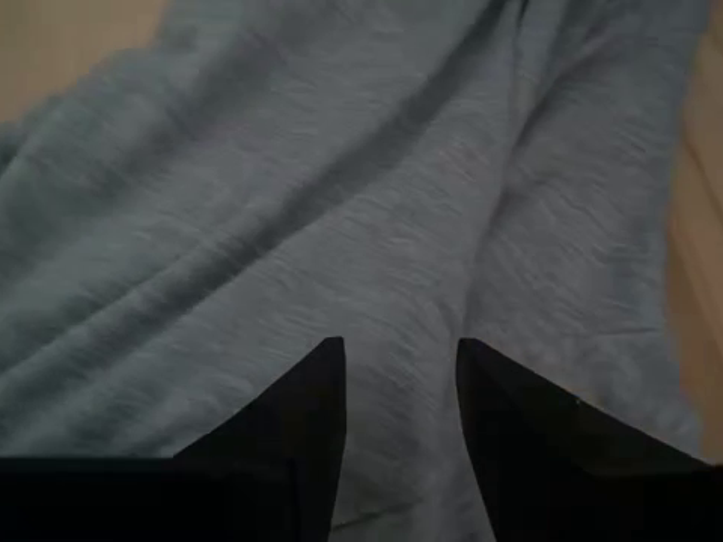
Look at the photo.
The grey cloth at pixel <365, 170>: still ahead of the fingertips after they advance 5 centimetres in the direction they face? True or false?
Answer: True
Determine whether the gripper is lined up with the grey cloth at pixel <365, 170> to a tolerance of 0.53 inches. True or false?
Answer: False
